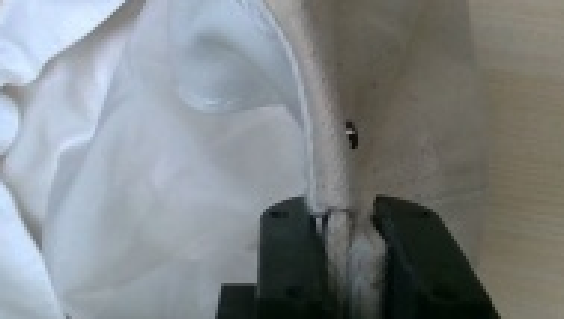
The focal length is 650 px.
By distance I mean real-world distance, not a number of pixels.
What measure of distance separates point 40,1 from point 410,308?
205mm

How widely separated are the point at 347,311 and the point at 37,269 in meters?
0.18

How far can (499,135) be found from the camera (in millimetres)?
216

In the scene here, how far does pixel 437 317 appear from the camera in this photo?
0.241 ft

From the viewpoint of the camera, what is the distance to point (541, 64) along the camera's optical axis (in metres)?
0.21

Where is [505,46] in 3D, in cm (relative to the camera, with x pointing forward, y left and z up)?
(21.5, -7.3, 3.7)

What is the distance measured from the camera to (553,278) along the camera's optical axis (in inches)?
8.28

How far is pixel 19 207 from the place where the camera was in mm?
246

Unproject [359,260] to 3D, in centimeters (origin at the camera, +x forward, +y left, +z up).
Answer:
(9.1, -1.1, -1.4)

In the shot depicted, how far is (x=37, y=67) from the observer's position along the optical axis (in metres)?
0.24

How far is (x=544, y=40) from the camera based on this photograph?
21.2 centimetres

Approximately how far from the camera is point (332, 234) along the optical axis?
0.09m

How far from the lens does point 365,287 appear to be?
0.09 metres

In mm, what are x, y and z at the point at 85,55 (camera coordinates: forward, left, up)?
(242, 73, 38)
